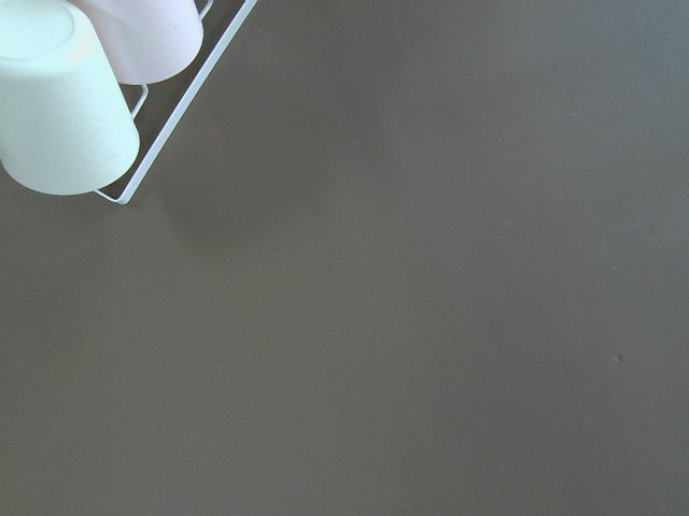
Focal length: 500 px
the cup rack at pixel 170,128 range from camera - 0.379 meters
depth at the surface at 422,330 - 0.380 meters
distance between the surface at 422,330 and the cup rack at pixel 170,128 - 0.245 meters
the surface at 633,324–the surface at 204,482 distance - 0.347 meters
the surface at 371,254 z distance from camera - 0.382 meters
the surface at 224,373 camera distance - 0.372 meters
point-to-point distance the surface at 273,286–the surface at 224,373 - 0.074 meters
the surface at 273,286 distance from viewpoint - 0.377 meters
